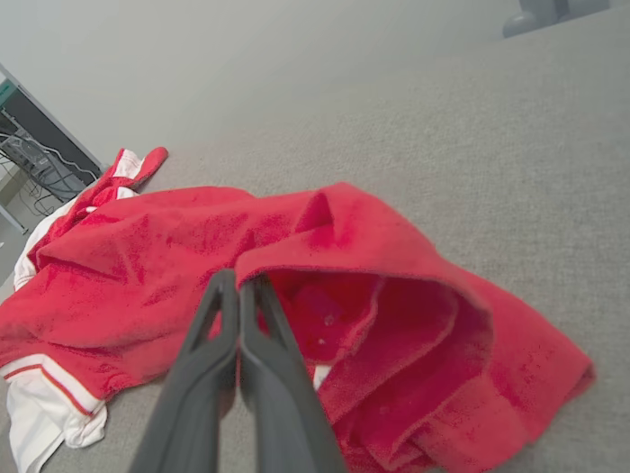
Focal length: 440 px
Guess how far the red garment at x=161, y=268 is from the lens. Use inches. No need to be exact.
Estimated at 10 inches.
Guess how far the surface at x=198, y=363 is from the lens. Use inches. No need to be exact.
Estimated at 3 inches.
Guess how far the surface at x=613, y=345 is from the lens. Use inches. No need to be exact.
Estimated at 7 inches.
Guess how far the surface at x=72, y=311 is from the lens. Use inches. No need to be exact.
Estimated at 11 inches.
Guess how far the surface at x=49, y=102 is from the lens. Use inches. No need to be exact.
Estimated at 36 inches.
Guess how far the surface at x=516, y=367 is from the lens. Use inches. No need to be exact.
Estimated at 7 inches.
